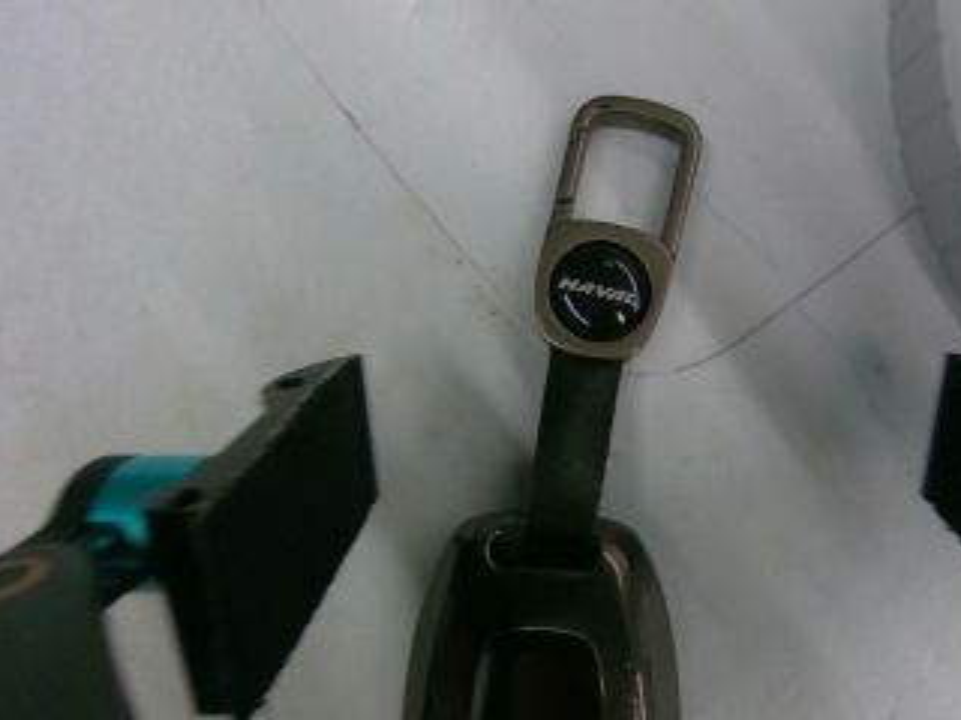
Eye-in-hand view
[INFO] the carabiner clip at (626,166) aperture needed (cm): 2.1
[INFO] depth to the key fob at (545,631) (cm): 9.2
